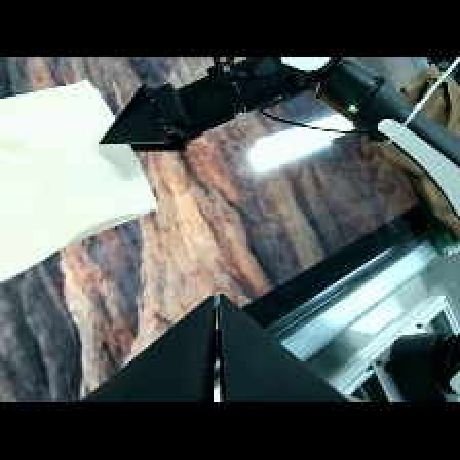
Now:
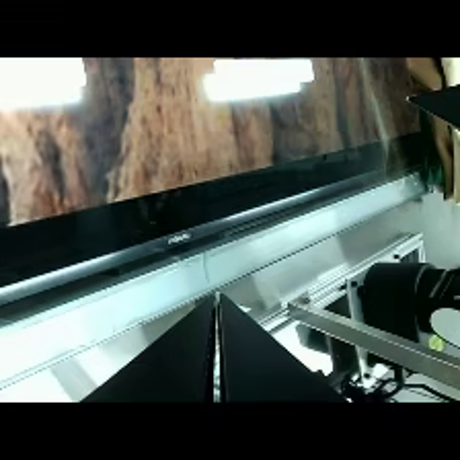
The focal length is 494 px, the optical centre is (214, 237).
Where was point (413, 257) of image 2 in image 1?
[443, 318]
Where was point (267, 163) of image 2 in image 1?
[274, 286]
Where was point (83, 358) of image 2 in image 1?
out of view
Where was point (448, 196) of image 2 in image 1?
out of view
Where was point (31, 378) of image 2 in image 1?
out of view
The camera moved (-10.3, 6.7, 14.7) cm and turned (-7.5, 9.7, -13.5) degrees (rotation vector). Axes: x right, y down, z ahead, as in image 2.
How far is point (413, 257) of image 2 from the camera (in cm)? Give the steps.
In image 1: (443, 318)
Lens distortion: small
Corrected for the turn = (443, 318) rotated by (7.5, -9.7, 13.5) degrees = (330, 288)
Shift in x = 330 - 413 = -83 px
Pixels from centre = 330 - 214 = 116 px
Depth = (focal length * move right - pixels from centre * move ahead) / shift = (494 * (-10.3) - 116 * 14.7) / (-83) = (-5088.2 - 1705.2) / (-83) = -6793.4 / (-83) = 81.8 cm
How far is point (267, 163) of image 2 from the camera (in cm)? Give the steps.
In image 1: (274, 286)
Lens distortion: small
Corrected for the turn = (274, 286) rotated by (7.5, -9.7, 13.5) degrees = (185, 224)
Shift in x = 185 - 267 = -82 px
Pixels from centre = 185 - 214 = -29 px
Depth = (focal length * move right - pixels from centre * move ahead) / shift = (494 * (-10.3) - (-29) * 14.7) / (-82) = (-5088.2 - (-426.3)) / (-82) = -4661.9 / (-82) = 56.9 cm
